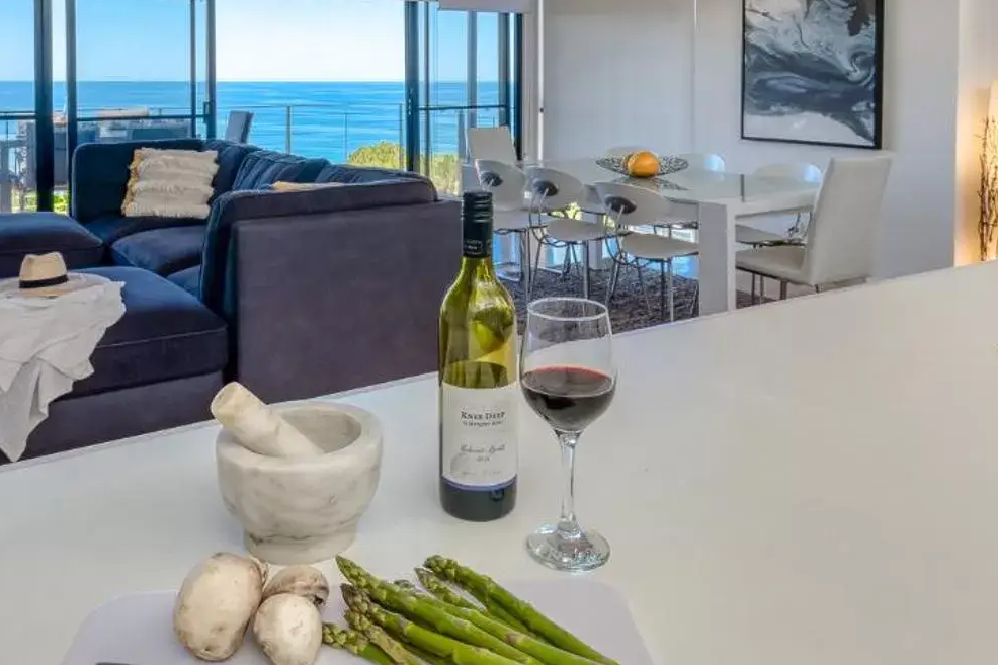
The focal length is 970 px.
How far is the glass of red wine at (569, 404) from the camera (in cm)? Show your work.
Opposite edges: (568, 297), (568, 570)
True span ~ 22.1 cm
Span in pixels = 570 - 297 = 273 px
Distance from the camera = focal length * true span / span in pixels = 970 * 22.1 / 273 = 78.5 cm
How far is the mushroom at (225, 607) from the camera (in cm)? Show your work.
Opposite edges: (218, 552), (217, 662)
True span ~ 6.9 cm
Span in pixels = sqrt((218 - 217)**2 + (662 - 552)**2) = 110 px
Distance from the camera = focal length * true span / span in pixels = 970 * 6.9 / 110 = 60.8 cm
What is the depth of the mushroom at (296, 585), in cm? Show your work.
Opposite edges: (263, 585), (330, 590)
True span ~ 4.5 cm
Span in pixels = sqrt((330 - 263)**2 + (590 - 585)**2) = 67 px
Distance from the camera = focal length * true span / span in pixels = 970 * 4.5 / 67 = 65.1 cm
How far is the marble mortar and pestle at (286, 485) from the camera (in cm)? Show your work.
Opposite edges: (296, 401), (296, 564)
True span ~ 12.4 cm
Span in pixels = 564 - 401 = 163 px
Distance from the camera = focal length * true span / span in pixels = 970 * 12.4 / 163 = 73.8 cm
